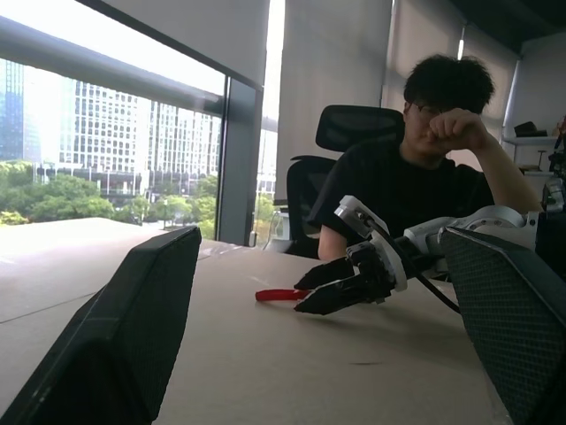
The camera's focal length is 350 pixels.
1. Could you check which is nearer to the camera, pixel x=238, y=272 or pixel x=46, y=317?
a) pixel x=238, y=272 b) pixel x=46, y=317
b)
2. Could you check which is nearer to the camera, pixel x=414, y=85 or pixel x=503, y=303?
a) pixel x=503, y=303 b) pixel x=414, y=85
a)
3. Could you check which is nearer to the camera, pixel x=365, y=256 or pixel x=481, y=69?
a) pixel x=365, y=256 b) pixel x=481, y=69
a)
4. What is the distance between the camera and pixel x=210, y=406?
a) 122 mm b) 213 mm c) 40 mm d) 70 mm
b)
5. Give an estimate of the distance between pixel x=210, y=406 and pixel x=238, y=272.
a) 301 mm b) 171 mm c) 98 mm
a)
